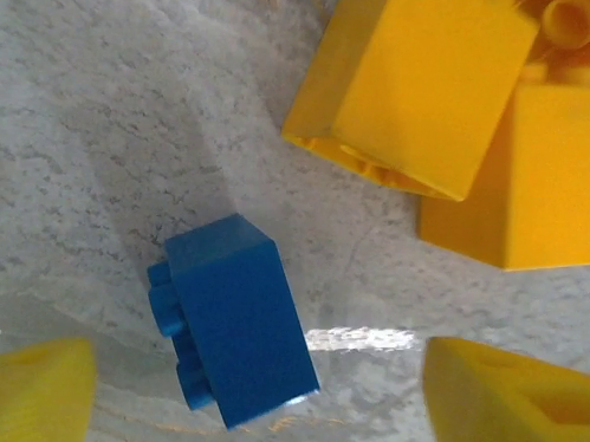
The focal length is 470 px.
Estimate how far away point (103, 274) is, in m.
0.107
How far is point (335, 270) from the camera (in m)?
0.120
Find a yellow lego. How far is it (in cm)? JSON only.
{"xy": [423, 51], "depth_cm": 8.5}
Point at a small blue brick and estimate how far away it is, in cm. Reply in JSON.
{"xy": [220, 299], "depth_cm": 8.2}
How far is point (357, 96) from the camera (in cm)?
8.4
